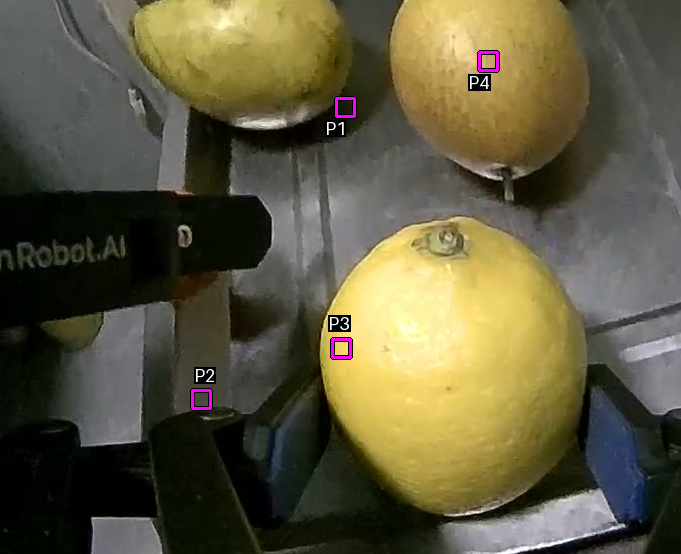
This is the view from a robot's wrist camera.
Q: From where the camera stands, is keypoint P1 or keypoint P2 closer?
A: keypoint P2
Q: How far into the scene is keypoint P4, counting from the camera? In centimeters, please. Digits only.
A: 18.2
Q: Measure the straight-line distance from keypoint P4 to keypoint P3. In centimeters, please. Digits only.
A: 9.3
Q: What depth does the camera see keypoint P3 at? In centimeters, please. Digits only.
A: 12.8
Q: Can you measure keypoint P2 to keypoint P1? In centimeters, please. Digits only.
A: 11.2
